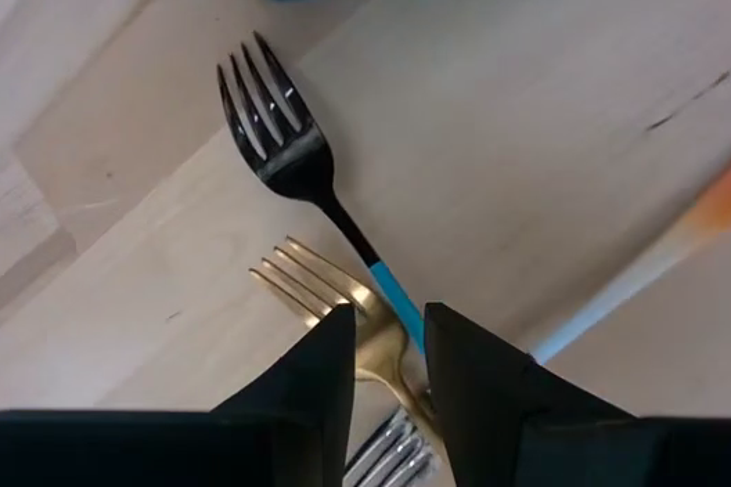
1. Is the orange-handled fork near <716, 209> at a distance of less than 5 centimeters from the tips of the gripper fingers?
Nope
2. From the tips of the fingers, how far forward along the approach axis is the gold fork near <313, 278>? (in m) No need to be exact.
0.03
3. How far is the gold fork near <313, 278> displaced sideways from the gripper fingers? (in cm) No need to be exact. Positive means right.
-2
